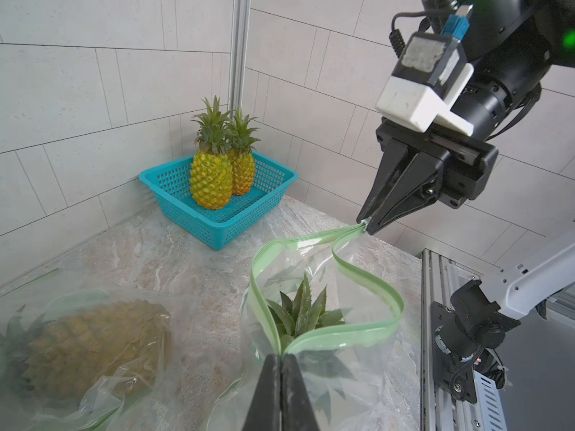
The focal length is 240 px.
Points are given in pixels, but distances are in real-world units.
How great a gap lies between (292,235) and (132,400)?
46.3cm

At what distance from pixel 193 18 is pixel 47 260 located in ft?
1.858

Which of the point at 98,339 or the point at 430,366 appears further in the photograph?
the point at 430,366

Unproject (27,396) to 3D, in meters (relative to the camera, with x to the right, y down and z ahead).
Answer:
(-0.276, 0.179, 0.241)

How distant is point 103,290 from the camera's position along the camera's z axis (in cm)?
41.8

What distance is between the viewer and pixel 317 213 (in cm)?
76.3

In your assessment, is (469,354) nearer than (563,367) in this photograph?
Yes

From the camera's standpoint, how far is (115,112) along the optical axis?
485 mm

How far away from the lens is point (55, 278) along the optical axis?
0.417 m

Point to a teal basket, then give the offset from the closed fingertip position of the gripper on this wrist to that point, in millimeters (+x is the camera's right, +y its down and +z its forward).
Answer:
(224,230), offset (-132, -23, 411)

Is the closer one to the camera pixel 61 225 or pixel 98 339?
pixel 98 339

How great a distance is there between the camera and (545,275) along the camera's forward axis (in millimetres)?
357

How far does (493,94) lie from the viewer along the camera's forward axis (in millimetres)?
225

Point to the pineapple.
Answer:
[303,309]

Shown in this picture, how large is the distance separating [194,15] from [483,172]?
2.079ft

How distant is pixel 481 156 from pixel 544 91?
51.5cm

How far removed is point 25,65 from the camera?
35.3 cm

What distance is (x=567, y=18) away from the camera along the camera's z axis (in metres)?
0.201

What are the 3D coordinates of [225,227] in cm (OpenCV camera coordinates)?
(-12.5, 2.5, 48.4)
